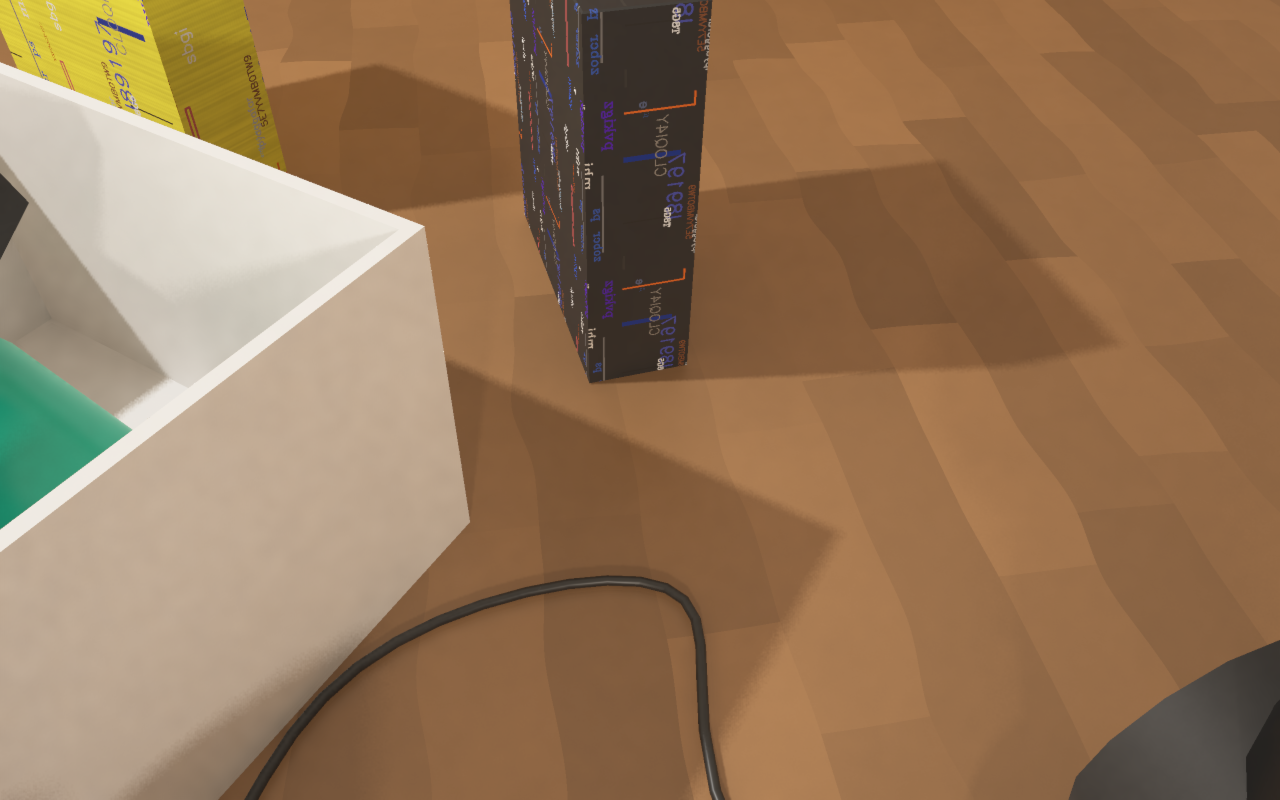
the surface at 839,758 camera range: 40.6 cm
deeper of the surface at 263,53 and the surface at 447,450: the surface at 263,53
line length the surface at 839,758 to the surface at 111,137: 39.7 cm
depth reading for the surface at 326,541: 38.9 cm
